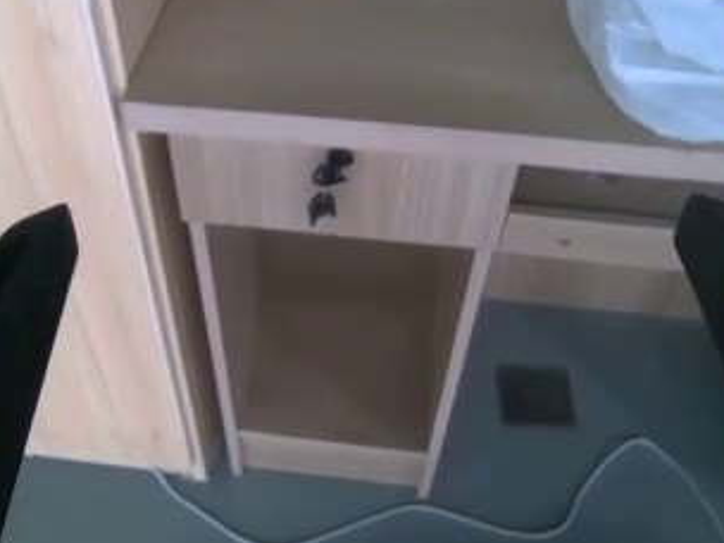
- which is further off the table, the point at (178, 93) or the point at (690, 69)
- The point at (690, 69)
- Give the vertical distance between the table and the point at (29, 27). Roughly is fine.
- 6 cm
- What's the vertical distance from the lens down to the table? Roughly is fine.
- 41 cm
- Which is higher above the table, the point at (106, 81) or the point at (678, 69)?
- The point at (678, 69)
